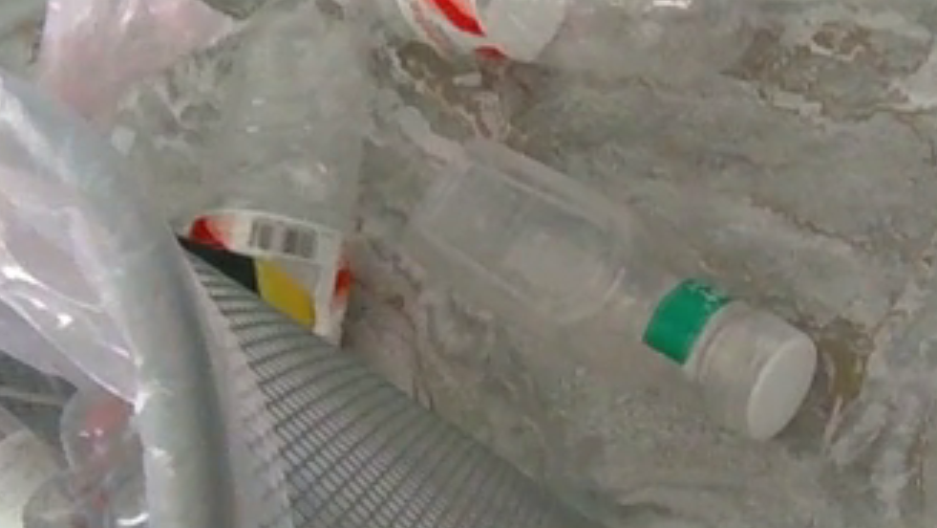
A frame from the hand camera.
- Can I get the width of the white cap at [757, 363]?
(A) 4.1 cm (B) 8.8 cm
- (A) 4.1 cm
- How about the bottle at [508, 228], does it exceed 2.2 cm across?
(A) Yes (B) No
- (A) Yes
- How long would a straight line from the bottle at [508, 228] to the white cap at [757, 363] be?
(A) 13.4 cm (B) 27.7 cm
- (A) 13.4 cm
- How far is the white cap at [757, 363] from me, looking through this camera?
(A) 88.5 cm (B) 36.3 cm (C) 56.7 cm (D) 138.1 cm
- (B) 36.3 cm
